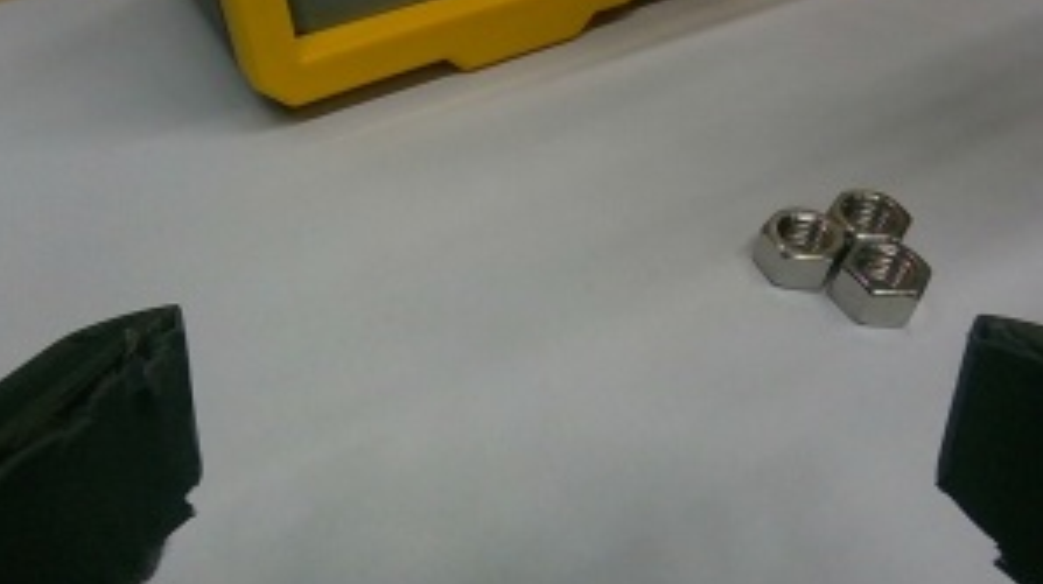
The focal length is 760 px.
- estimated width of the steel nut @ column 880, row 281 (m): 0.020
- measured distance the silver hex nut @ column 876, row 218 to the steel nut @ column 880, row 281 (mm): 26
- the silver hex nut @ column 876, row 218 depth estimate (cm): 21.0
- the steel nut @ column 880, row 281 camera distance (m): 0.193
